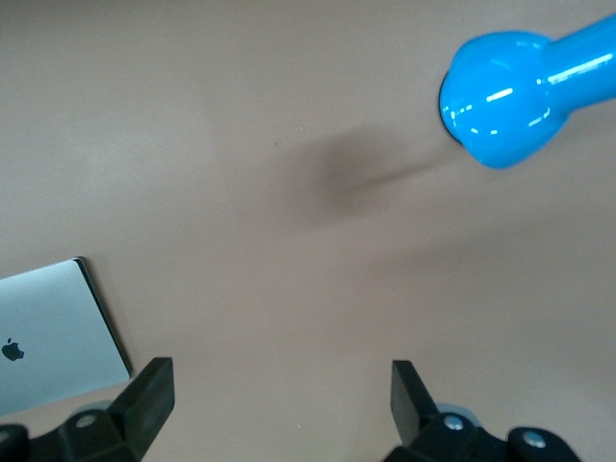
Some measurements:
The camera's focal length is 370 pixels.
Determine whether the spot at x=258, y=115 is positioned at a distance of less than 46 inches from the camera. yes
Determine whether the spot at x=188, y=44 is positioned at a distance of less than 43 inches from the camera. yes
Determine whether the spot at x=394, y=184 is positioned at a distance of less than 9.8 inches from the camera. no
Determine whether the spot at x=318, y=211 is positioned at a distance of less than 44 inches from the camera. yes
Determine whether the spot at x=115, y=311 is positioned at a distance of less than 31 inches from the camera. yes
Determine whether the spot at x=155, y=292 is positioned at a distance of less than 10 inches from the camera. no
